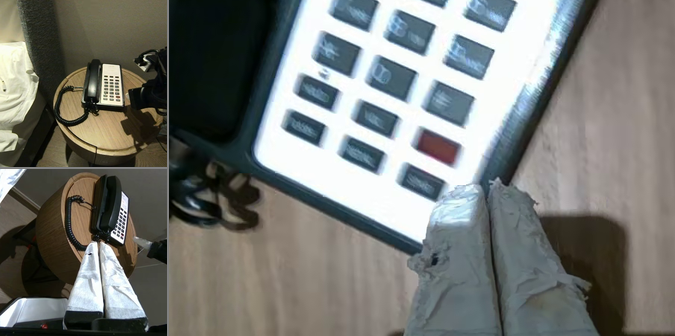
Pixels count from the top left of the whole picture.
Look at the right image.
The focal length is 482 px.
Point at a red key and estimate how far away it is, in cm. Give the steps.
Location: (438, 145)
Edge pixels: (418, 138), (456, 156)
Size in the image = √((456 − 418)² + (156 − 138)²) = 42 px
Actual size ≈ 1.3 cm
Depth = focal length × actual size / size in the image = 482 × 1.3 / 42 = 14.9 cm
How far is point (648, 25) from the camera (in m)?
0.17
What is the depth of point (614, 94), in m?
0.18
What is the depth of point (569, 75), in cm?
17.7
